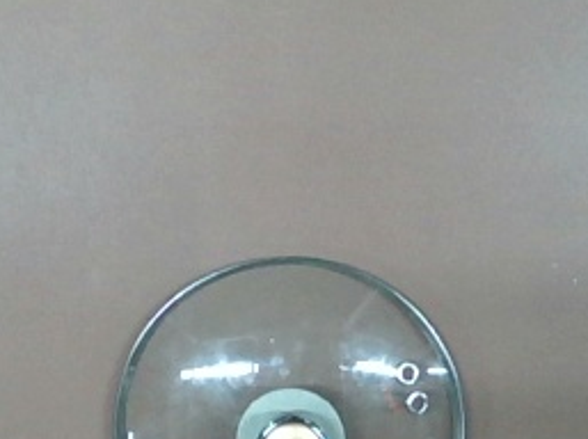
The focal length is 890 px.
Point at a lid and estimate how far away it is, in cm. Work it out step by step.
Pixel: (289, 412)
Edges: (117, 427), (463, 427)
Apparent size = 463 - 117 = 346 px
True size: about 23.9 cm
Depth = focal length * true size / apparent size = 890 * 23.9 / 346 = 61.5 cm
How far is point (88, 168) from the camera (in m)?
0.607
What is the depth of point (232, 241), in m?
0.608
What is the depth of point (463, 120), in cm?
59.3
